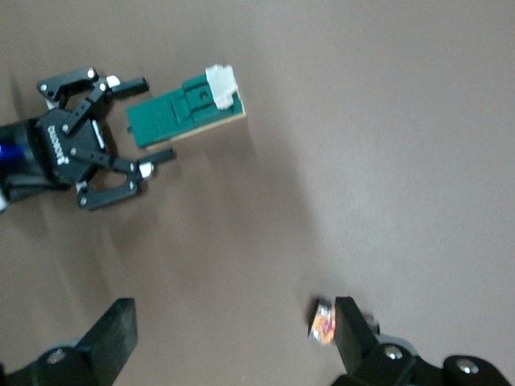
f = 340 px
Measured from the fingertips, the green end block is 24.0 cm away.
